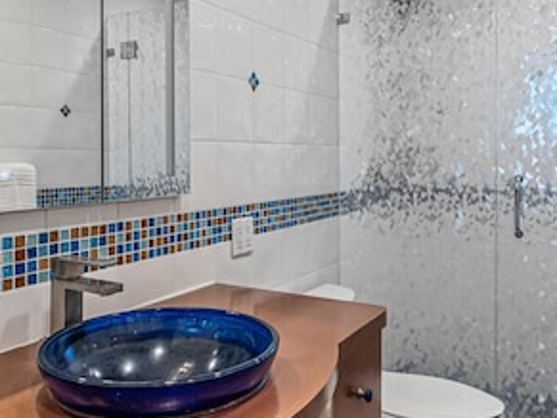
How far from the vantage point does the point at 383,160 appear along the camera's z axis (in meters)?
2.51

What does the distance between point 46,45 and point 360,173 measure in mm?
1598

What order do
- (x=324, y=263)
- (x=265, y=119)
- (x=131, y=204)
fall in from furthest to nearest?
(x=324, y=263)
(x=265, y=119)
(x=131, y=204)

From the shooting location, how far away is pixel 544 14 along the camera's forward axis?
2.11 m

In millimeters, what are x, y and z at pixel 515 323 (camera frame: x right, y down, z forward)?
(888, 417, 2310)

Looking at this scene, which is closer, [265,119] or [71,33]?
[71,33]

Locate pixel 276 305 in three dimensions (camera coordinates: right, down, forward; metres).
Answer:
(0.00, 0.23, 1.54)

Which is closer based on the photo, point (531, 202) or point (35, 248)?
point (35, 248)

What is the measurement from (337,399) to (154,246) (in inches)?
22.7

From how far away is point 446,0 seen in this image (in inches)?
90.9

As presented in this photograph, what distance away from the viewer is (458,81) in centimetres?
232

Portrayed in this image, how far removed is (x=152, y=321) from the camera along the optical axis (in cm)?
127

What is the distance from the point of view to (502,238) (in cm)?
229

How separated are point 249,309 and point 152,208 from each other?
1.14ft

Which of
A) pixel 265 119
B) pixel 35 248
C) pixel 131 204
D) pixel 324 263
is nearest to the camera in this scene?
pixel 35 248

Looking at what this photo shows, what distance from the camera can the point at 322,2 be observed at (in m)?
2.35

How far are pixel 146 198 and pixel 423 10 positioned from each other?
1479 mm

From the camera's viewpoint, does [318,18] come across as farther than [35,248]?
Yes

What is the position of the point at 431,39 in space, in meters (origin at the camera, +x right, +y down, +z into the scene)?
(0.62, -0.68, 2.36)

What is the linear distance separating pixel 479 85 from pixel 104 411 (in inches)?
73.6

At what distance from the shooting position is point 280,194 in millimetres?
2085

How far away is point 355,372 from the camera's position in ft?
4.49

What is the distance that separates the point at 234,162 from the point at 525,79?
114 cm
